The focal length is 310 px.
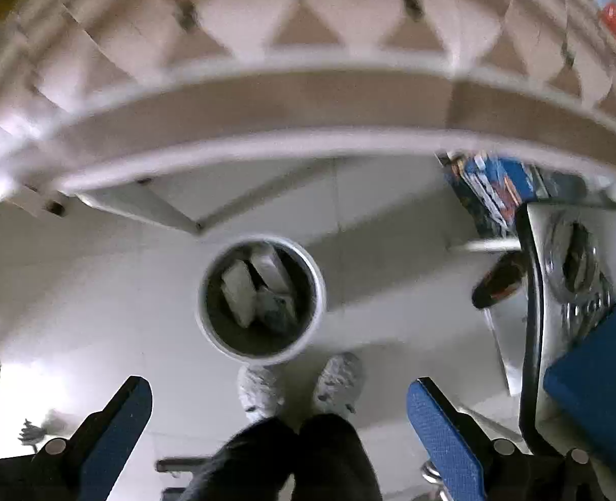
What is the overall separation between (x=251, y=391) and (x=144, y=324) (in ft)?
1.29

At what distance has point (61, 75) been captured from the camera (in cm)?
12.1

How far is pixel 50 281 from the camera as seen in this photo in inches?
33.80

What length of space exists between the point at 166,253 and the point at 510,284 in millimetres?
1056

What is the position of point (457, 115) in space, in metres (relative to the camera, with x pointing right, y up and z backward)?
(0.092, 0.084, -0.164)

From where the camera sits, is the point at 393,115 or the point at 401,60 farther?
the point at 393,115

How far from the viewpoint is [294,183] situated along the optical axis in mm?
885

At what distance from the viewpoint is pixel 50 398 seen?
79.8 cm

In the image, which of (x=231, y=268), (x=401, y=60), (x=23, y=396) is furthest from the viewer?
(x=23, y=396)

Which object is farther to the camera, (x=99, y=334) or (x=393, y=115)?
(x=99, y=334)

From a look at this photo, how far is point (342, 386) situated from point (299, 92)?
2.409 feet

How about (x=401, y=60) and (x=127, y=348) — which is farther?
(x=127, y=348)

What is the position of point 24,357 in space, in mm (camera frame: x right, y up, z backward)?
(-1140, -400, -817)

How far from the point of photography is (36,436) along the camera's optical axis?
2.314 ft

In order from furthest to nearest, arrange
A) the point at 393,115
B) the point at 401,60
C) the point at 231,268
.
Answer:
the point at 231,268, the point at 393,115, the point at 401,60

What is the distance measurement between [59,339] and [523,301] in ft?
5.21

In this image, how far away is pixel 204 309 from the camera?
583mm

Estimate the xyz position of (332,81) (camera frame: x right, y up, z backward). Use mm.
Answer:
(14, 88, -146)

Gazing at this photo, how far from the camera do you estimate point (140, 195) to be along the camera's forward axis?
0.51 metres

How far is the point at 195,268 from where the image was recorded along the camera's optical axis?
858 mm

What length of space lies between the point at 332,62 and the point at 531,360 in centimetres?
53.9

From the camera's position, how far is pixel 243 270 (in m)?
0.67

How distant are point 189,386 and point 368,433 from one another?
1.822 ft
